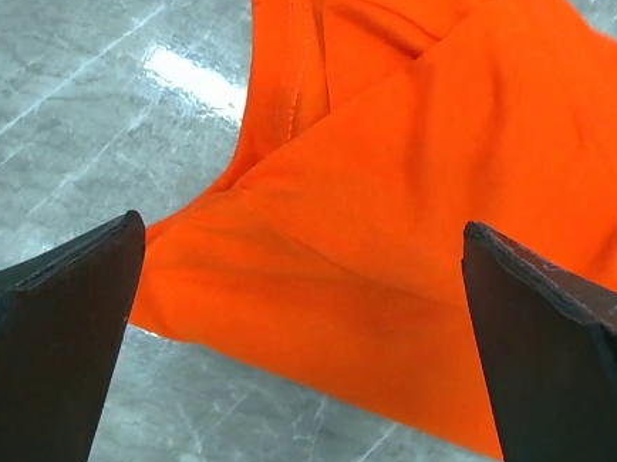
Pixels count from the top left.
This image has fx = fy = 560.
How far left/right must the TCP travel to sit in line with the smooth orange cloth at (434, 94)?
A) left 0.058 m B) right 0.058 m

B) right 0.058 m

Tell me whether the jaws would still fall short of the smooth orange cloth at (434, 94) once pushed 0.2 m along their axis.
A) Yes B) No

B) No

